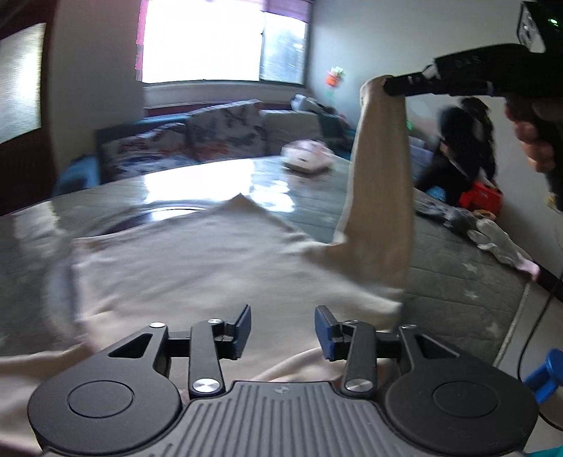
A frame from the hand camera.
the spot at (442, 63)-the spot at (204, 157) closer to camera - the spot at (442, 63)
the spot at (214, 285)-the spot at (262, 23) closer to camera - the spot at (214, 285)
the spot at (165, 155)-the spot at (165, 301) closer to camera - the spot at (165, 301)
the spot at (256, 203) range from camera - 401 millimeters
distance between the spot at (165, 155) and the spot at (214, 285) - 1652 millimeters
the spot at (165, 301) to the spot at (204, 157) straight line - 1759 millimeters
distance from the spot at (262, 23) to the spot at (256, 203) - 3129 millimeters
